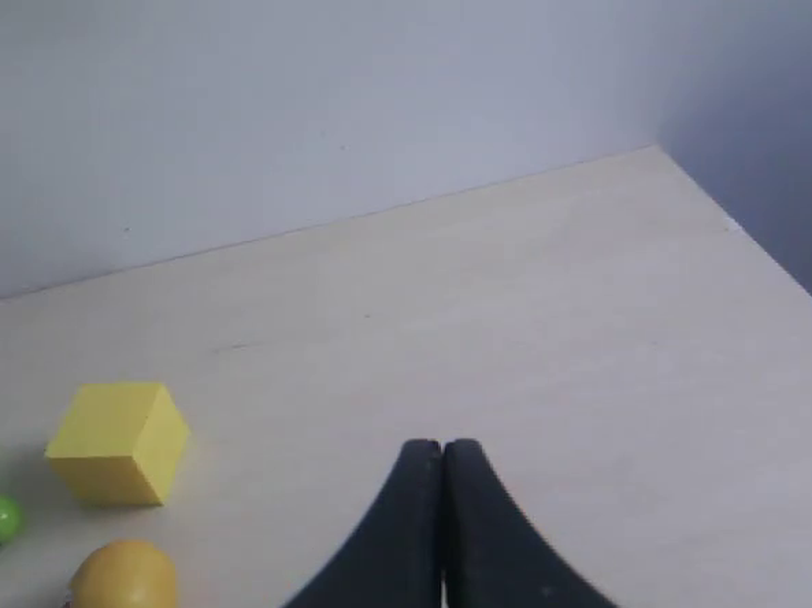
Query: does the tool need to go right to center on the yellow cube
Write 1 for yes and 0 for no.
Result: 0
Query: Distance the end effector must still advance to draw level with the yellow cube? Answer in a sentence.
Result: The axial distance from the jaws to the yellow cube is 27.5 centimetres.
